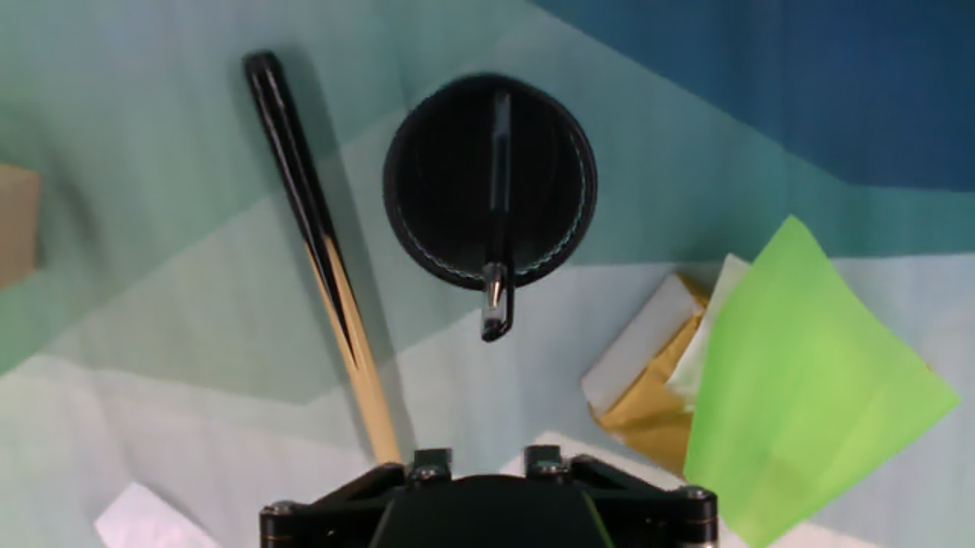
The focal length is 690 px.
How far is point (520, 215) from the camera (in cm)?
38.6
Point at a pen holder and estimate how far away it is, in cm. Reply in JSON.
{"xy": [445, 165], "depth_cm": 37.3}
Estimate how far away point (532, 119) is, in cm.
36.9
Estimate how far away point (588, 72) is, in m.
0.36
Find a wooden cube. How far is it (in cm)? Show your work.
Position in the image: (19, 180)
Edges: (20, 168), (20, 279)
Size in pixels = 279 - 168 = 111 px
Real size ~ 6.1 cm
Distance = focal length * real size / size in pixels = 690 * 6.1 / 111 = 37.9 cm
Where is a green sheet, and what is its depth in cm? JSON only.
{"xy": [820, 396], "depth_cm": 37.4}
